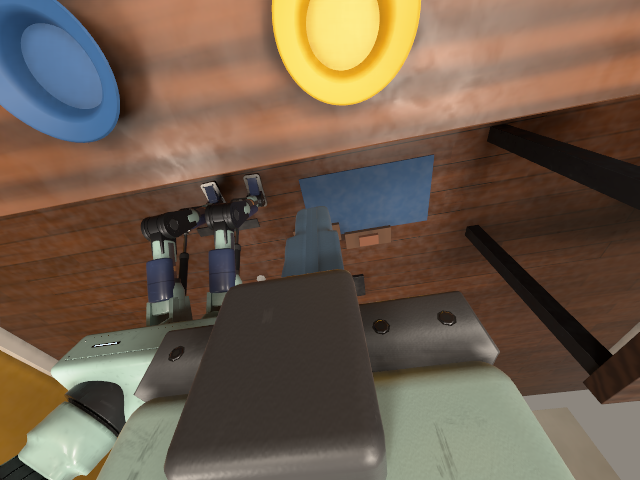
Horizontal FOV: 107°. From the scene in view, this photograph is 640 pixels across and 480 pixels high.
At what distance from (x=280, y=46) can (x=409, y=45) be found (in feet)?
0.302

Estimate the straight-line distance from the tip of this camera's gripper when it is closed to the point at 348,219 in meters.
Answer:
1.061

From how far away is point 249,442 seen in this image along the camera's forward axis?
33mm

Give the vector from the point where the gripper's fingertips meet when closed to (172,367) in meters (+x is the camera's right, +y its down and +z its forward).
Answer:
(-0.039, 0.046, -0.090)

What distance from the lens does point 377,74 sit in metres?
0.183

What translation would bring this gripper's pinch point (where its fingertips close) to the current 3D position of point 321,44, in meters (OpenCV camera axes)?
(0.004, -0.142, 0.027)

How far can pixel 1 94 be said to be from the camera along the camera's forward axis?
0.181 meters

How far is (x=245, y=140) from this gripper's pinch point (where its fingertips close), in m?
0.132

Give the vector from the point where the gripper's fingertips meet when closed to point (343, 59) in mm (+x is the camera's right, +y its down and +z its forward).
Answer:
(22, -135, 33)

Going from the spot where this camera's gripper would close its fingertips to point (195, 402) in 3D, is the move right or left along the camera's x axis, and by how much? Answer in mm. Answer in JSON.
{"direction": "left", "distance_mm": 17}

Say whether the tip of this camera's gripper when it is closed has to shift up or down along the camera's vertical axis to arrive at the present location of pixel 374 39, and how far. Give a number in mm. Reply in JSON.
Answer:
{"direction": "up", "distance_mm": 146}

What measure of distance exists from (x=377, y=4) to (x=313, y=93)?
74 millimetres

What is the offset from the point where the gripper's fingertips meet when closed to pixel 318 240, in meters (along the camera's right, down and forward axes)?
(0.002, 0.010, -0.039)

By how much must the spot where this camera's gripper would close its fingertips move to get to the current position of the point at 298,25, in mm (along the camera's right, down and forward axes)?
(-12, -142, 10)

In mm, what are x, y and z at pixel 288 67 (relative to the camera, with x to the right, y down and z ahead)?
(-23, -127, 175)

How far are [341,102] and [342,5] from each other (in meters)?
0.062

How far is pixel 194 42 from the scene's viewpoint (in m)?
0.185

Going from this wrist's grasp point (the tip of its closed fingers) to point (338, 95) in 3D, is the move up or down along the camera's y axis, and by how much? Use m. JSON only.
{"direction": "up", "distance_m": 0.105}

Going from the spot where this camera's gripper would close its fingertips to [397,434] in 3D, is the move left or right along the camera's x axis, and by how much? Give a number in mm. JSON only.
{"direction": "right", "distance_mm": 18}

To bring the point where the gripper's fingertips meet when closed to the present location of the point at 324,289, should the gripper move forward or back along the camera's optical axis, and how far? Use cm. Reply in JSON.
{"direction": "back", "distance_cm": 10.6}
